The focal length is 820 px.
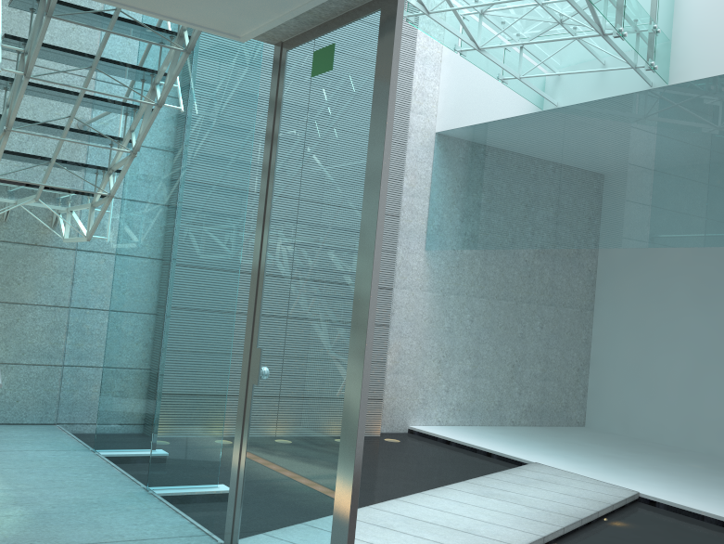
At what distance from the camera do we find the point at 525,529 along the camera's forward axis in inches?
160

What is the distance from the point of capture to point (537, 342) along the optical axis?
822cm

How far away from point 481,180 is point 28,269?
3612mm

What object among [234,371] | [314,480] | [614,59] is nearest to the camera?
[314,480]

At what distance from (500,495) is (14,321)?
3342 mm

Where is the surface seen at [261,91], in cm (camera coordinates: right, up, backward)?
(-42, 76, -345)

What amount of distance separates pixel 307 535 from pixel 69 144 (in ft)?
12.6

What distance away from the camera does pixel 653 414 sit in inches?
313

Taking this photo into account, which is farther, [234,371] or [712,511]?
[712,511]

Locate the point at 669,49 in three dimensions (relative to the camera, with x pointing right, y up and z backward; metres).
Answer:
(2.02, 1.46, -5.42)

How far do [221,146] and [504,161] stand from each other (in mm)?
3450

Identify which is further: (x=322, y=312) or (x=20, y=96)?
(x=20, y=96)

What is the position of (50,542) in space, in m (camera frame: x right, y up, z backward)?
(-1.19, -1.03, -3.12)

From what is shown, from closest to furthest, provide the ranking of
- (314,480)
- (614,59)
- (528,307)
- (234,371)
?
1. (314,480)
2. (234,371)
3. (614,59)
4. (528,307)

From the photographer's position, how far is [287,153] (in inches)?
125

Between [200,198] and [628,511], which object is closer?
[200,198]

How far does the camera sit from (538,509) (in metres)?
4.54

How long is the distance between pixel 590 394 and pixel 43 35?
265 inches

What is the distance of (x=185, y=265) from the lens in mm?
3948

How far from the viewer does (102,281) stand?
507 centimetres

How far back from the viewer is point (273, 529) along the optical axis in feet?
9.74

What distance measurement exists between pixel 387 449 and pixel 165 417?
272cm

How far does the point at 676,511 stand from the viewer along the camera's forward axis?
5.08m
